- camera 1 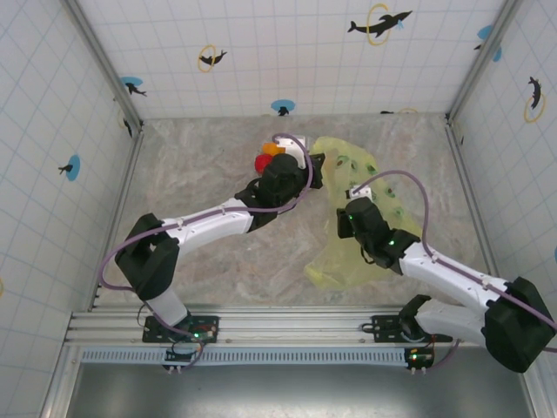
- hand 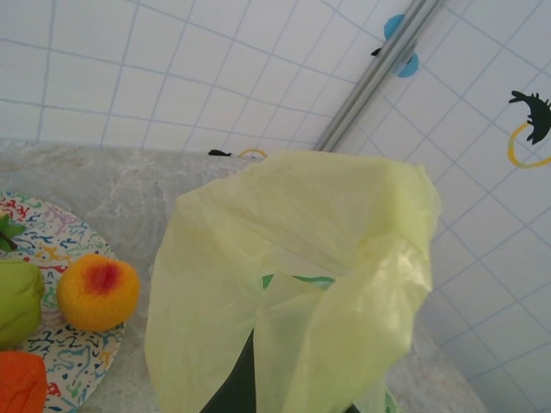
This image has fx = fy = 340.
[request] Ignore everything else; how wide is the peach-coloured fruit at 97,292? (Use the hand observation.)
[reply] Something like 63 millimeters.
